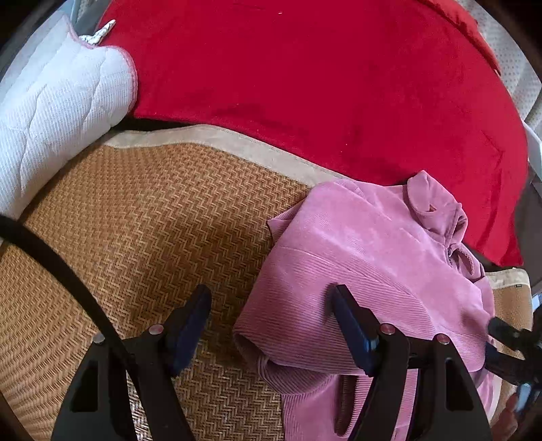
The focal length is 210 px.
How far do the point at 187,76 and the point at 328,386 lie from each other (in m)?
0.367

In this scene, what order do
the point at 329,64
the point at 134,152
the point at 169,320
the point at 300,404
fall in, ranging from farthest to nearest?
the point at 329,64, the point at 134,152, the point at 300,404, the point at 169,320

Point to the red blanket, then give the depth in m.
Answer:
[305, 85], 0.233 m

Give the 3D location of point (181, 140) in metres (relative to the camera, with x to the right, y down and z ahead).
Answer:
(-0.098, -0.102, 0.200)

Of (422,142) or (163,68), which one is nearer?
(163,68)

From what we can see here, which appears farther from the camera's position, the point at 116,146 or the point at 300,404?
the point at 116,146

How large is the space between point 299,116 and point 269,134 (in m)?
0.049

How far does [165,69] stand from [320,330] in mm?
350

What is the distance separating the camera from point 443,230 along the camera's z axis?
0.226 metres

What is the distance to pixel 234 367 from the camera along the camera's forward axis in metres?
0.103

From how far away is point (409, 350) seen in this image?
0.057 metres

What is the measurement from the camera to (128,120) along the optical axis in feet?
0.730

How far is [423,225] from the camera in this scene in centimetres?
23.3

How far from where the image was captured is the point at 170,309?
0.365ft

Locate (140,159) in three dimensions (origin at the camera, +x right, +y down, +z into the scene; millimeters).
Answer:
(-127, -71, 165)

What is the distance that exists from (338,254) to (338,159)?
0.185 m

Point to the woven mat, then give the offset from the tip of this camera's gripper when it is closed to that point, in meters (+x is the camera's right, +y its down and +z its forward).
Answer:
(135, 221), offset (-0.100, -0.043, 0.001)

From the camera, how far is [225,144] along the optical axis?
21.3cm

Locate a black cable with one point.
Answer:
[60, 268]

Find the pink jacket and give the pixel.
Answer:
(372, 244)

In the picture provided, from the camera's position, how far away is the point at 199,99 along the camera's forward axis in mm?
224
